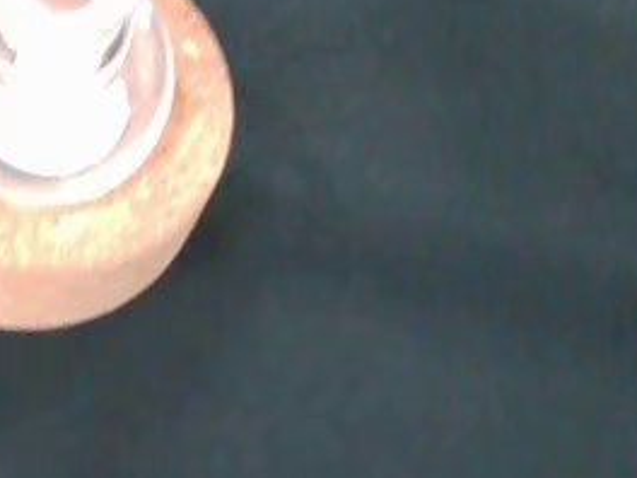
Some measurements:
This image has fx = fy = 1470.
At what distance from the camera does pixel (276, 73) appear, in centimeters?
roughly 34.3cm

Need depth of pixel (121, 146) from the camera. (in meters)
roughly 0.285m

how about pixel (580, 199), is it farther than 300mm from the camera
yep

